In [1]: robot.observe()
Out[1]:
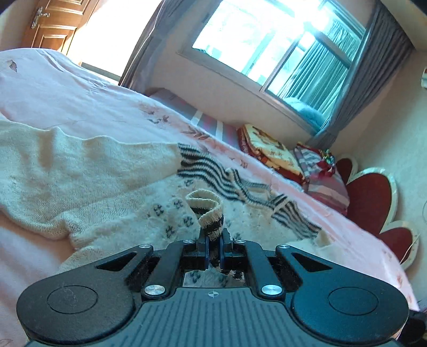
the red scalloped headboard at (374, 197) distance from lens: 130 centimetres
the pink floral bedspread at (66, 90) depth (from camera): 27 centimetres
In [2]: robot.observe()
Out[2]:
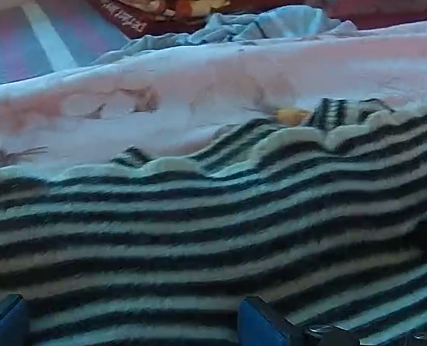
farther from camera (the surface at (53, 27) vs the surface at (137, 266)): The surface at (53, 27)
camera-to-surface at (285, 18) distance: 95 centimetres
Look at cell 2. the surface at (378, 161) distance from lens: 23 centimetres
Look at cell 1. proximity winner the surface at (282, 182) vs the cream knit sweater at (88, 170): The cream knit sweater at (88, 170)
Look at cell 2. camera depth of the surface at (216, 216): 19 centimetres
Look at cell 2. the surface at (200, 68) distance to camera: 31 centimetres
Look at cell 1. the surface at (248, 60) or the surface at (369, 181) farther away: The surface at (248, 60)
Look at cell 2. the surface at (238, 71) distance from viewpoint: 31 centimetres
